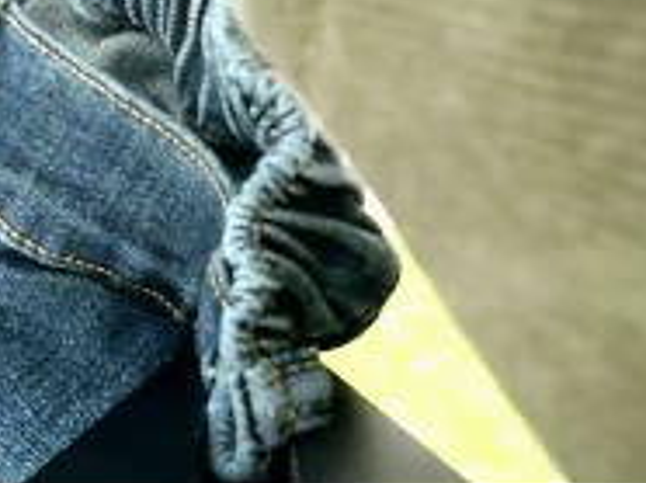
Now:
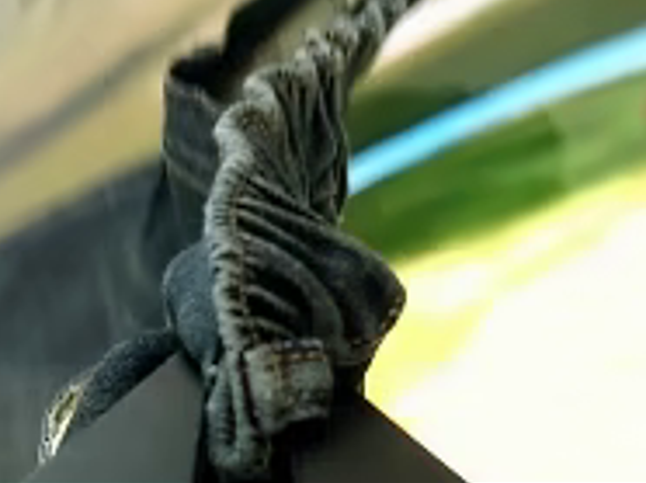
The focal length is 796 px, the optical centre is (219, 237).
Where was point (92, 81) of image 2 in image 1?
out of view
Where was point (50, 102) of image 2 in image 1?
out of view
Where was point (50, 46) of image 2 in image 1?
out of view
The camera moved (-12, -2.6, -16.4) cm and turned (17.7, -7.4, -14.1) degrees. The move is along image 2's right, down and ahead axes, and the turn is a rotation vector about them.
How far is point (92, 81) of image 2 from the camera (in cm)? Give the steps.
Same point in image 1: out of view, so can't triangulate
Depth ≈ 58.3 cm
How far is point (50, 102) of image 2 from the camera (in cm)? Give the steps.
Same point in image 1: out of view, so can't triangulate
Depth ≈ 60.0 cm
